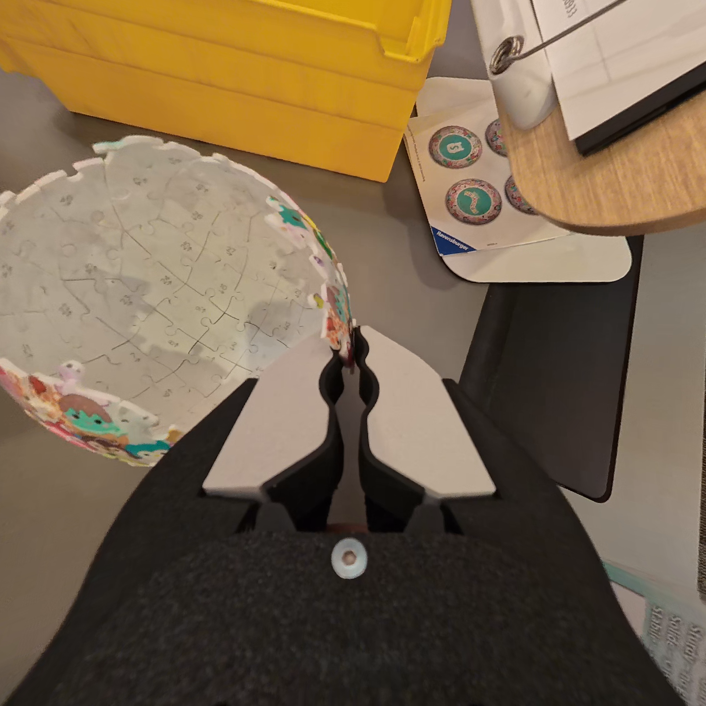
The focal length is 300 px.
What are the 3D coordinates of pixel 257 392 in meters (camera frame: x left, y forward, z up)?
(0.028, 0.088, -0.012)

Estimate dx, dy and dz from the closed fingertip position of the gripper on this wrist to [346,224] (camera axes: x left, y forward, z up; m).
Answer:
(0.005, 0.095, 0.093)

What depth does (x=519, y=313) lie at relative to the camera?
230 mm

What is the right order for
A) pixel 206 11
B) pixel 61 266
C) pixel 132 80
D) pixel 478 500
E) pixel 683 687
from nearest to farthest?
pixel 478 500 < pixel 683 687 < pixel 61 266 < pixel 206 11 < pixel 132 80

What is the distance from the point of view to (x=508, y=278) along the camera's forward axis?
0.768ft

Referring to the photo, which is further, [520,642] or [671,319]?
[671,319]

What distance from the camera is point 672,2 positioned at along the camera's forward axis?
0.275 ft

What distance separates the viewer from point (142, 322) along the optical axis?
144 mm

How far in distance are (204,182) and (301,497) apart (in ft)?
0.425

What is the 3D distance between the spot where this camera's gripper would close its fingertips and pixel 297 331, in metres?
0.042

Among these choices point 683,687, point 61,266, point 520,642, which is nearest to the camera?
point 520,642

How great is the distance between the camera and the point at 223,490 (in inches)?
2.47

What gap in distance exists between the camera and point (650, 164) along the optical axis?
87mm

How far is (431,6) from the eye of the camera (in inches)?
8.16

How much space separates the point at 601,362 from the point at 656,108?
0.191 meters

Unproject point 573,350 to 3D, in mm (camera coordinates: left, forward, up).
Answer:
(-168, 226, 2)

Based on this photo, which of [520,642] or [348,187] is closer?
[520,642]

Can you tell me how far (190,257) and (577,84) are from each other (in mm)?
169

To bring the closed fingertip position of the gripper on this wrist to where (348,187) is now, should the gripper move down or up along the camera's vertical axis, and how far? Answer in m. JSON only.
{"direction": "up", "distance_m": 0.129}

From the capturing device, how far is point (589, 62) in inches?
3.85

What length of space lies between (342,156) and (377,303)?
121mm

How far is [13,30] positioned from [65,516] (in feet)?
0.975

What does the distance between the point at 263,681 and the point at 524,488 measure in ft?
0.185

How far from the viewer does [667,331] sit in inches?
9.41

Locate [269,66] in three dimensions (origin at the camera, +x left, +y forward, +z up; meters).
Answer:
(0.050, 0.178, 0.172)

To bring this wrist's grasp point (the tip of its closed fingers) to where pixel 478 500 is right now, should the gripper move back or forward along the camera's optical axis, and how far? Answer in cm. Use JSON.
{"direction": "back", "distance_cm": 8.1}

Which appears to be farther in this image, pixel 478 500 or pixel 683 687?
pixel 683 687
